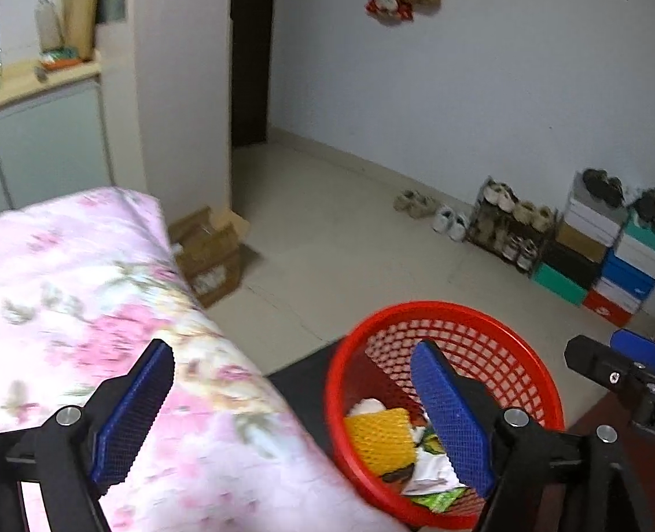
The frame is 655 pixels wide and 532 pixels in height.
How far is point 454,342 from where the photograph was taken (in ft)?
1.09

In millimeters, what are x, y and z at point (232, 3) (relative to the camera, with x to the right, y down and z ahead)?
(-505, -1514, 1599)

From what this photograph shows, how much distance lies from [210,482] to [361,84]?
205.2 cm

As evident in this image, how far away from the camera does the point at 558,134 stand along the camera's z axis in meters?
1.34

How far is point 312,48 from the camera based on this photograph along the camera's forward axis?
73.78 inches

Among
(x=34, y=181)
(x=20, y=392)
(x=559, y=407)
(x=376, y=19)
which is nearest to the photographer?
(x=20, y=392)

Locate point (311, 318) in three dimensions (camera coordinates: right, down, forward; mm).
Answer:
(-51, 175, 1177)

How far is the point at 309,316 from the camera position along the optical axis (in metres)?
1.18

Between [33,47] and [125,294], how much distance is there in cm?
150.5

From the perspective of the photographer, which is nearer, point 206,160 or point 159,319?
point 159,319

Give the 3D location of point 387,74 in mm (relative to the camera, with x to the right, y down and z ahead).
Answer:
(350, -1026, 1717)

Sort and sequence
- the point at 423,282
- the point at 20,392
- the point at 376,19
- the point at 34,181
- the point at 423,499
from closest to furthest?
the point at 20,392, the point at 423,499, the point at 34,181, the point at 423,282, the point at 376,19

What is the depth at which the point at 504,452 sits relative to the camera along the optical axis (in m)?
0.07

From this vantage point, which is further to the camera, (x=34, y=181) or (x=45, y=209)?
(x=34, y=181)

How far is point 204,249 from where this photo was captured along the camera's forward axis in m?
1.02

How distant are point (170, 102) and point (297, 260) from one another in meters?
0.77

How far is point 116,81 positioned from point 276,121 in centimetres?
163.7

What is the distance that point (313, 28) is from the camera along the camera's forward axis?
1.79 meters

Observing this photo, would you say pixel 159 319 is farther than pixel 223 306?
No

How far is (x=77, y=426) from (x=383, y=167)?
2.11 metres

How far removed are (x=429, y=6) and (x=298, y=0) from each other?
2.712 ft

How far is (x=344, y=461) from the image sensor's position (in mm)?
201

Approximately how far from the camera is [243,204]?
5.502 feet
